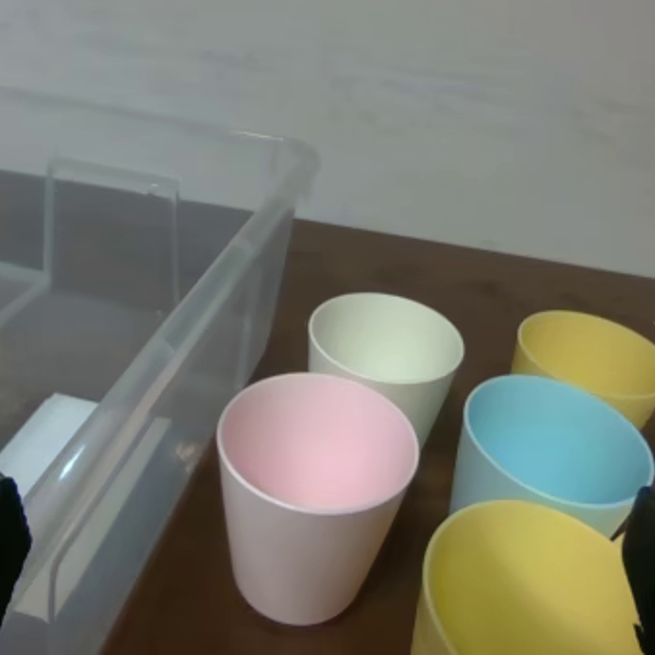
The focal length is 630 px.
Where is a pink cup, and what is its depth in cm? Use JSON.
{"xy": [318, 452], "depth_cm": 28.4}
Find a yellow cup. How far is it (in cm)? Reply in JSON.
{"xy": [578, 347], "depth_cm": 35.1}
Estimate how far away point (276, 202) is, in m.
0.311
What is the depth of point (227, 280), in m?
0.243
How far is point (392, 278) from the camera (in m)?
0.550
